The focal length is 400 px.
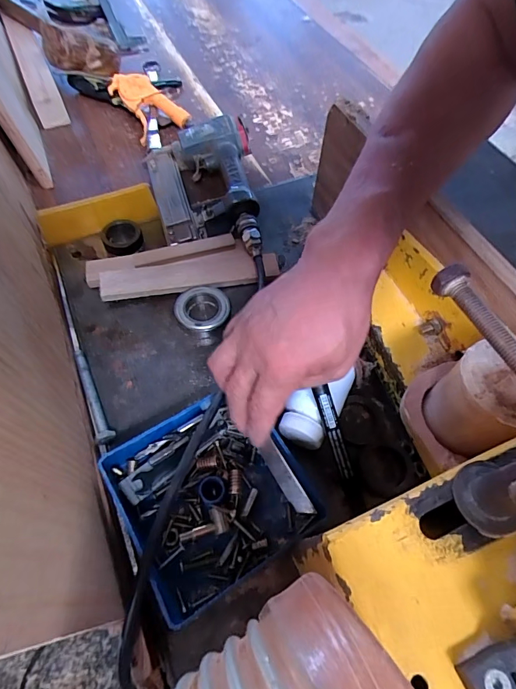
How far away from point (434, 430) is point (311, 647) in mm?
230

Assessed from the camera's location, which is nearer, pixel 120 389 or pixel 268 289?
pixel 268 289

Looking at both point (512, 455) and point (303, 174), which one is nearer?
point (512, 455)

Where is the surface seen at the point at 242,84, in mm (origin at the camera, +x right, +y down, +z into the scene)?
(-26, -438, 670)

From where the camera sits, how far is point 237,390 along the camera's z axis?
0.295 m

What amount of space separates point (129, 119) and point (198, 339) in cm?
39.2

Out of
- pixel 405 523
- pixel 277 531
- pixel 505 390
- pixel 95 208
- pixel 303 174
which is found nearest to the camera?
pixel 405 523

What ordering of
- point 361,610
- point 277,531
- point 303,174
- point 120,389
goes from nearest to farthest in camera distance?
point 361,610 < point 277,531 < point 120,389 < point 303,174

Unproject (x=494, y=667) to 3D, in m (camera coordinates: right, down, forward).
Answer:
(0.102, 0.139, 0.172)

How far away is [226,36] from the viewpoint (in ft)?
2.403

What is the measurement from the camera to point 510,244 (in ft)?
1.670

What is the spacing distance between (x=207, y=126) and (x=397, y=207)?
1.150 ft

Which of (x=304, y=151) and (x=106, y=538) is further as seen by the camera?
(x=304, y=151)

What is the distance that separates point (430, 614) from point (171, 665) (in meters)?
0.206

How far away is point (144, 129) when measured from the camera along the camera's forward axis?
22.64 inches

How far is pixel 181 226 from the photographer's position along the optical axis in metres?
0.470

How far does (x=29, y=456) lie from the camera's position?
0.218 meters

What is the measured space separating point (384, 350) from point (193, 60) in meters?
0.632

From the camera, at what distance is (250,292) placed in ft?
1.523

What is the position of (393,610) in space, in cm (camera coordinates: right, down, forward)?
(6.4, 12.7, 18.9)

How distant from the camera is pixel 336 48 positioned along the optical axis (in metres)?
0.752

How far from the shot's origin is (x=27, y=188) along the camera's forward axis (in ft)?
1.640

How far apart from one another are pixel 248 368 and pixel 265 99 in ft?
1.827
